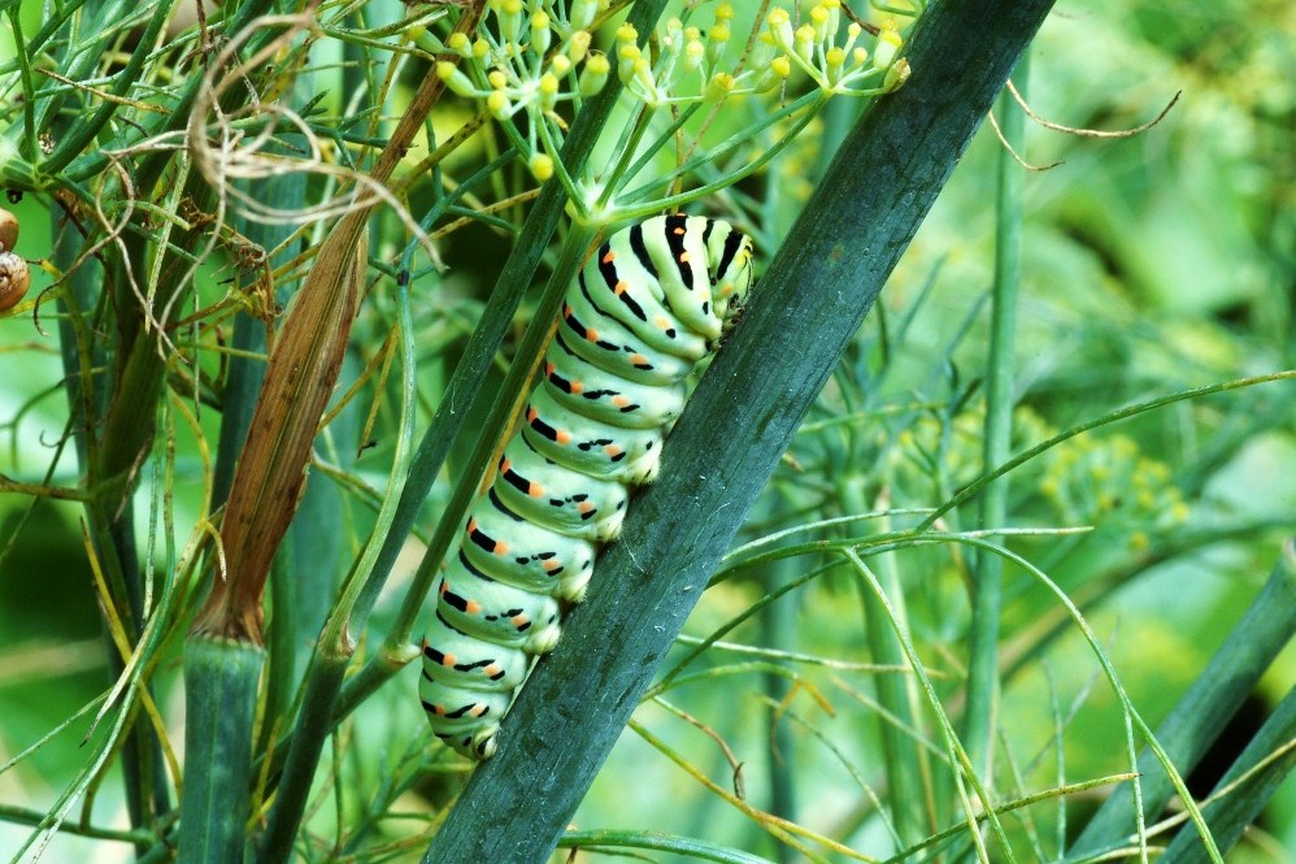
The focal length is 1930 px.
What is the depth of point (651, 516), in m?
0.127
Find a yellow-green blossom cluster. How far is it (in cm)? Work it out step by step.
Pixel: (1052, 473)
Opposite edges: (899, 439), (1187, 507)
Apparent span = sqrt((1187 - 899)^2 + (507 - 439)^2) = 296 px
Real span: about 3.5 cm
Depth = focal length * real span / apparent span = 1930 * 3.5 / 296 = 22.8 cm
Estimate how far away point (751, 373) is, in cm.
12.4
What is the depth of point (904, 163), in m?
0.120
